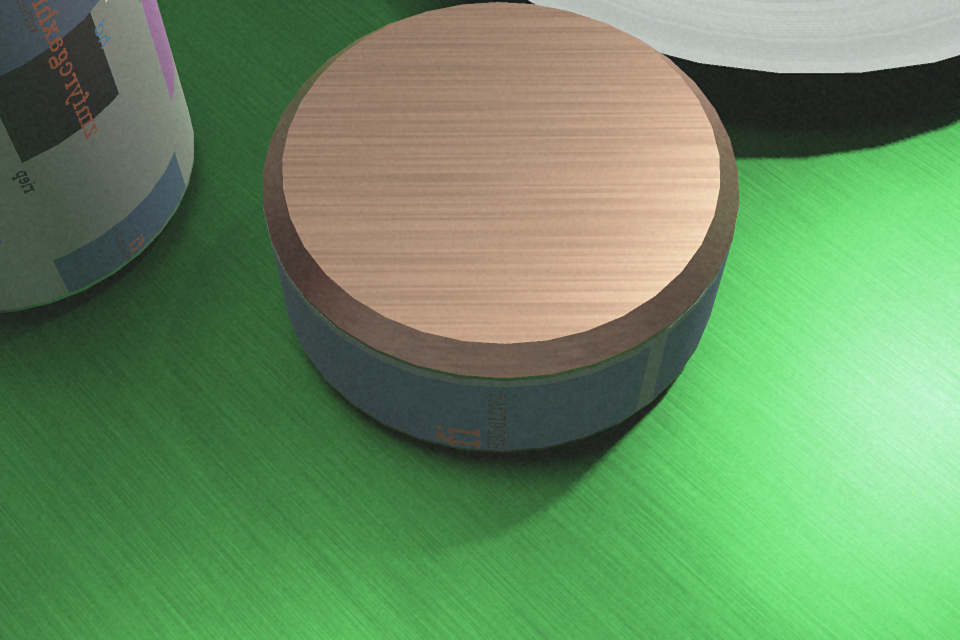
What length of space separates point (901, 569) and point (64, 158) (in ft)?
0.528

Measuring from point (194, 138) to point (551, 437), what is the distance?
106 millimetres

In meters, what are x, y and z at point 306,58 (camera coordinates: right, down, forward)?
(-0.039, -0.059, 0.281)

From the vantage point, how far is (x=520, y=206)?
0.704 ft

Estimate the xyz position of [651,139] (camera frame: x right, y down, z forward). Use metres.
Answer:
(0.031, -0.032, 0.223)

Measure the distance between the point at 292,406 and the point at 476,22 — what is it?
0.081m

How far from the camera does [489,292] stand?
205 millimetres

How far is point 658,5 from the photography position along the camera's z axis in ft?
0.893

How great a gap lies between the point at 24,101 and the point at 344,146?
0.176ft

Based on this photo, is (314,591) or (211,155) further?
(211,155)

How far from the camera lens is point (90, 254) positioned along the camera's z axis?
0.236m

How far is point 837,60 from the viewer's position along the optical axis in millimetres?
256

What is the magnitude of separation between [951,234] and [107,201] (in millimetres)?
167

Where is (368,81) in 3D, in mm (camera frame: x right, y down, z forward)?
(-21, -44, 230)

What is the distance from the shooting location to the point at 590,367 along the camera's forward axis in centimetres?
20.3

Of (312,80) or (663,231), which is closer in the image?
(663,231)

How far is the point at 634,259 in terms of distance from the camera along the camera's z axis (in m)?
0.209

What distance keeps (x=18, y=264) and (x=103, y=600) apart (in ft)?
0.208

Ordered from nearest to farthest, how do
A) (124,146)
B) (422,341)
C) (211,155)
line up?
(422,341) < (124,146) < (211,155)

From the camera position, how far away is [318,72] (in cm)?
23.4

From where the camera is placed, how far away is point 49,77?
0.201 m

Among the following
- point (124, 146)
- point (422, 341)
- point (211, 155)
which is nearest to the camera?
point (422, 341)
